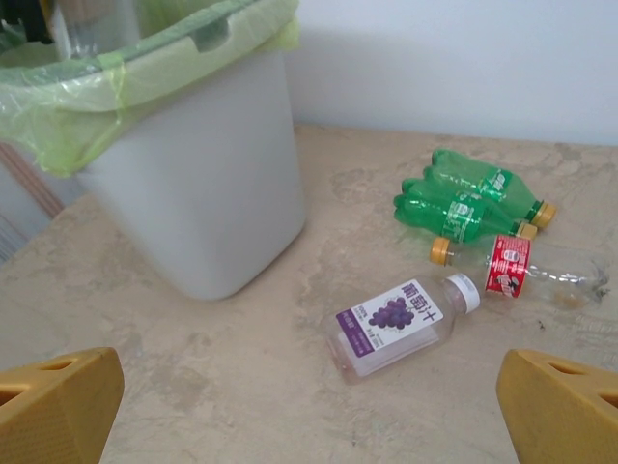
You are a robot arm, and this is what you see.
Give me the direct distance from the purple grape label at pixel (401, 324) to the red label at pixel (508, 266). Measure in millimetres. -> 121 millimeters
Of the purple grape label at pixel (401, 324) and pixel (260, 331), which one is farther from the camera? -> pixel (260, 331)
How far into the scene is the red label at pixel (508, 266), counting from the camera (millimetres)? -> 371 millimeters
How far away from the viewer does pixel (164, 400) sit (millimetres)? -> 394 millimeters
